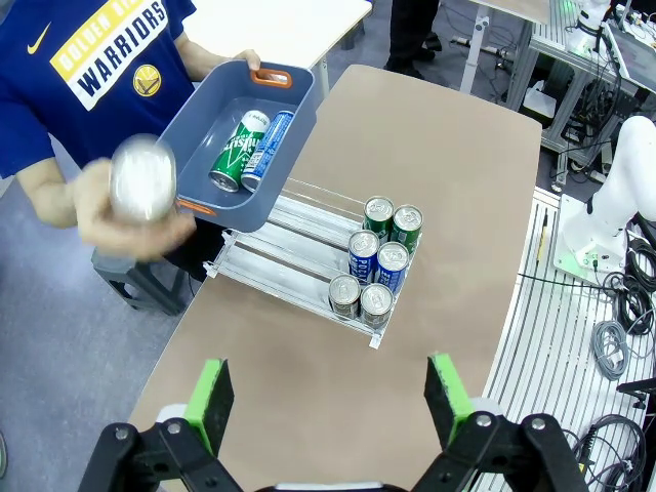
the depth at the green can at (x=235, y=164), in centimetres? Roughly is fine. Maybe 52 centimetres.
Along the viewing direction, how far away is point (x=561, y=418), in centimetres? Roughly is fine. It's roughly 68 centimetres from the lens.
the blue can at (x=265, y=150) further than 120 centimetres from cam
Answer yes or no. no
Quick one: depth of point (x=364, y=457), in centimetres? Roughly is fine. 58 centimetres or so.
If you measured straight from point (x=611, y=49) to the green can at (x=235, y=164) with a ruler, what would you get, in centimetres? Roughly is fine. They're about 191 centimetres apart.
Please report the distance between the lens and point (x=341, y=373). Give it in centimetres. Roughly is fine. That's 65 centimetres.
